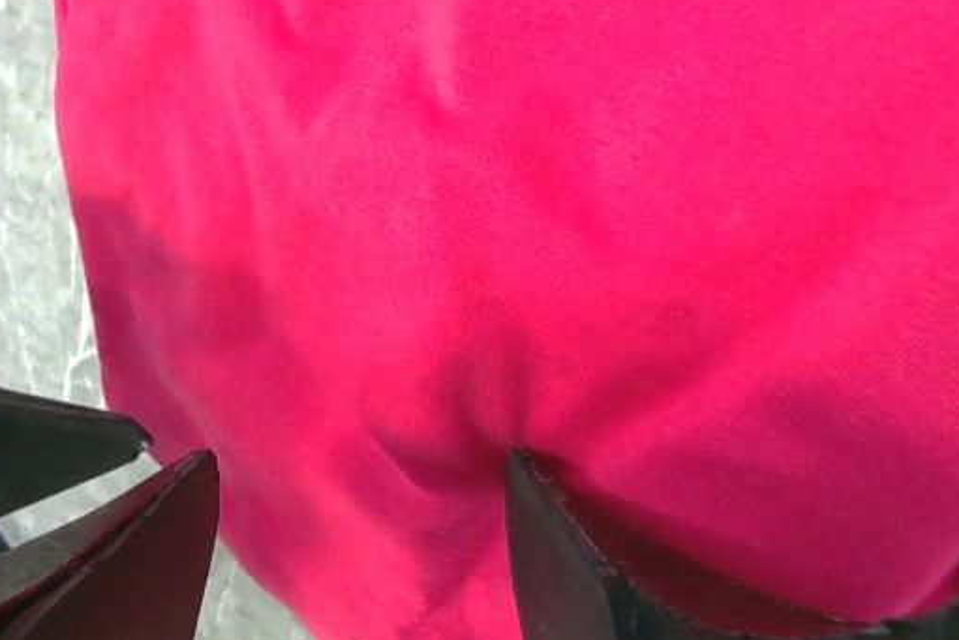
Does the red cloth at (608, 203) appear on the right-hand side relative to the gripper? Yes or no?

Yes.

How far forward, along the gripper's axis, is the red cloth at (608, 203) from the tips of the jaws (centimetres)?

0.8 centimetres.

